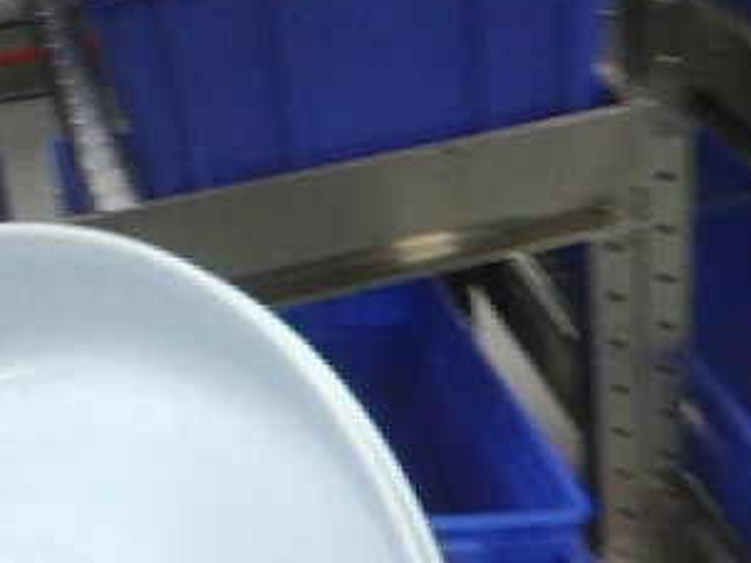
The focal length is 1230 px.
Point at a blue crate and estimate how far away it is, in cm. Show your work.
Position in the image: (281, 31)
Endpoints: (102, 42), (596, 42)
Span in the image = 596 - 102 = 494 px
True span ~ 31.0 cm
Distance = focal length * true span / span in the image = 1230 * 31.0 / 494 = 77.2 cm
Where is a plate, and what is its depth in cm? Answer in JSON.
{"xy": [38, 534], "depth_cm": 19.2}
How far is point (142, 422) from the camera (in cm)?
19.3
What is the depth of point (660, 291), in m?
1.02
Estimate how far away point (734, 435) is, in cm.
124.7
